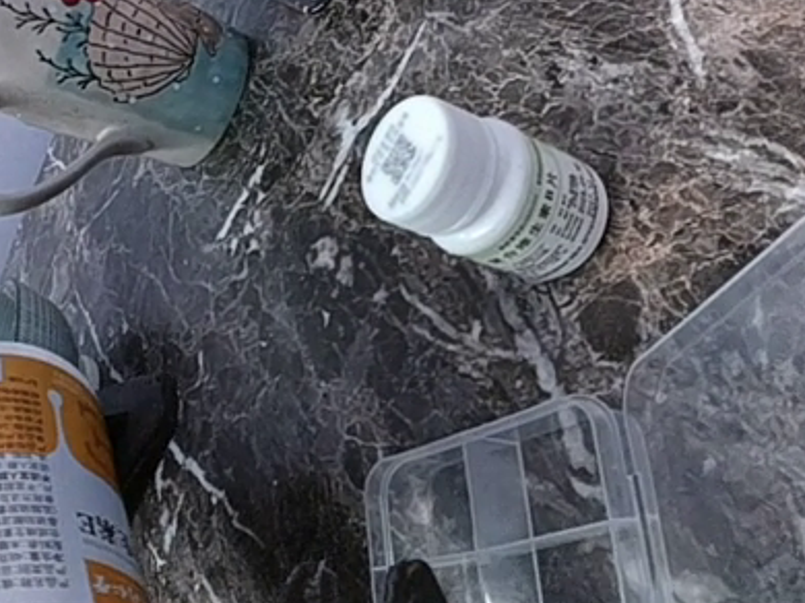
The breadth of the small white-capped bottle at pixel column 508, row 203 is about 0.028 metres.
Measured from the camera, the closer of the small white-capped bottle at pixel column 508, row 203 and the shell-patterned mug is the small white-capped bottle.
